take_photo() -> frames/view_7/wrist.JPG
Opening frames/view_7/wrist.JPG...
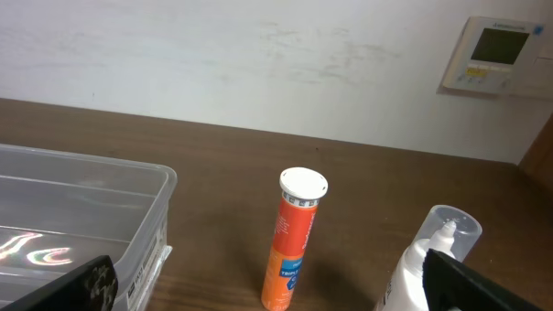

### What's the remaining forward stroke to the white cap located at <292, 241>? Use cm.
10.7 cm

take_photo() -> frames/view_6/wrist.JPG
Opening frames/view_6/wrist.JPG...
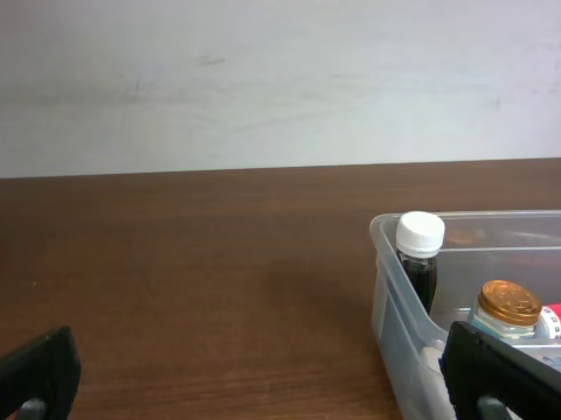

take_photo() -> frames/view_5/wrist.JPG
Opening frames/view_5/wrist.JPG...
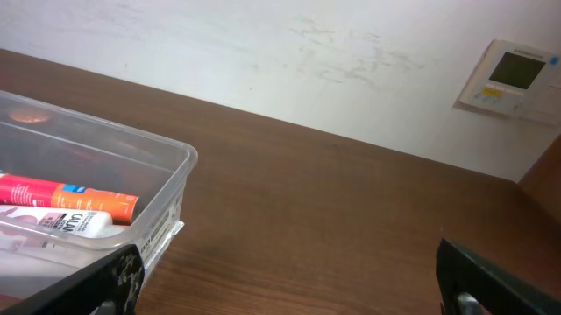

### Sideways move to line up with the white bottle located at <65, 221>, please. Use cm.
18.3 cm to the left

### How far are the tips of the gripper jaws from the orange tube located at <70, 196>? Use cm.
26.5 cm

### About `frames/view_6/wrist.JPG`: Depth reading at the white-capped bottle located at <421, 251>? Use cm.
25.2 cm

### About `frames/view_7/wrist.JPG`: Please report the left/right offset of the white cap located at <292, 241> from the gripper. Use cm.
2.6 cm to the right

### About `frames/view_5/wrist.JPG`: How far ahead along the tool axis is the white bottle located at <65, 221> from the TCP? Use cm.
12.3 cm

